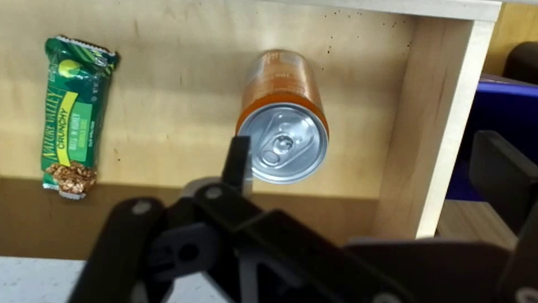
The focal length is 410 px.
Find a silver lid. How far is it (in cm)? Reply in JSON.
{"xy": [284, 128], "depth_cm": 24.3}
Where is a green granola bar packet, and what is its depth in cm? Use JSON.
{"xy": [83, 62], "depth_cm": 31.1}
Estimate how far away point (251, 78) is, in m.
0.30
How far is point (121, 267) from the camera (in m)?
0.09
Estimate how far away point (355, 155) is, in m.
0.36
